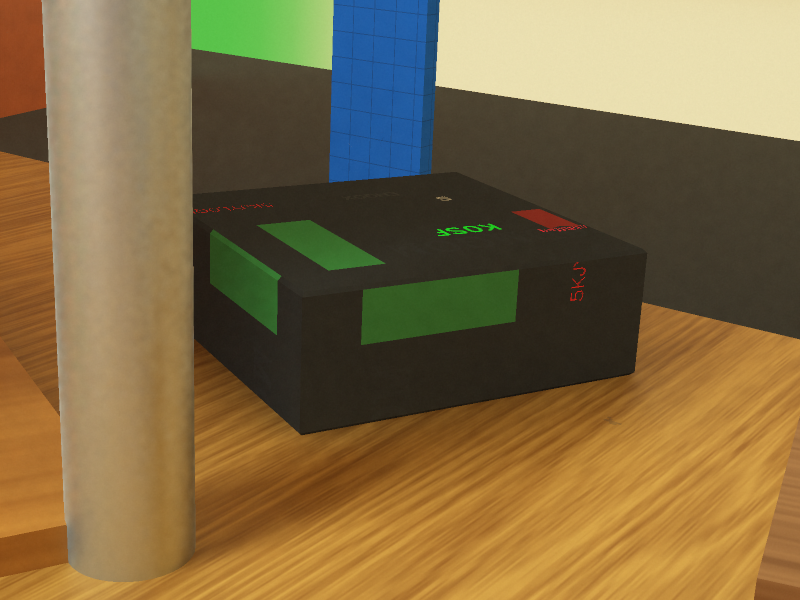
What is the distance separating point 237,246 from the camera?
263 mm

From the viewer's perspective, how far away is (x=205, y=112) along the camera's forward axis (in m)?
4.448

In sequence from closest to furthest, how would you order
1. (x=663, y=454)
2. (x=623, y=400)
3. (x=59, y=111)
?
(x=59, y=111)
(x=663, y=454)
(x=623, y=400)

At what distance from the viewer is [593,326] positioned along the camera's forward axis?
27.3cm

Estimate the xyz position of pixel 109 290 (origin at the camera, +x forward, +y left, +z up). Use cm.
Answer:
(17.9, 4.0, 0.1)

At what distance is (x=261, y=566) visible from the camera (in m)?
0.200

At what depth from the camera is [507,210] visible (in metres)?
0.300

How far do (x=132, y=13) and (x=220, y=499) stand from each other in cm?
8.8

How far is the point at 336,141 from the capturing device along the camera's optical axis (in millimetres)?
2088

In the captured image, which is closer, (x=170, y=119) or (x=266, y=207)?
(x=170, y=119)

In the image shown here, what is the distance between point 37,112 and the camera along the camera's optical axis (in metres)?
4.321

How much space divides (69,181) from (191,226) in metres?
0.019

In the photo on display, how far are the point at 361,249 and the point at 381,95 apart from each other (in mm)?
1777

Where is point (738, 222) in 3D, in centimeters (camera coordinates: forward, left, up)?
(332.3, -86.5, 19.8)

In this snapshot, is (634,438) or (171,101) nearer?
(171,101)

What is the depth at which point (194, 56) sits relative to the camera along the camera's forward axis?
5.687 m

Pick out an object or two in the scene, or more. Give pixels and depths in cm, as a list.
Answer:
- box (407,296): 24.7 cm

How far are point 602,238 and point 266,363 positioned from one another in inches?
3.10
